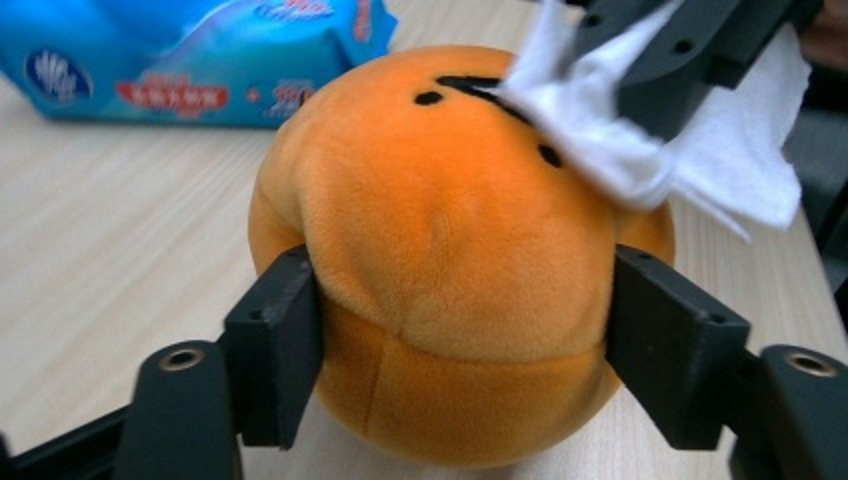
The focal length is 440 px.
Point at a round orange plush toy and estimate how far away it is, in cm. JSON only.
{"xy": [457, 233], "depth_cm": 7.4}
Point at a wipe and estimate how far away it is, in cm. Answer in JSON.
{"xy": [719, 165], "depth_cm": 8.7}
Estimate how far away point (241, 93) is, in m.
0.238
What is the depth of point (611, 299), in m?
0.087
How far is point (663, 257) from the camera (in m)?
0.102
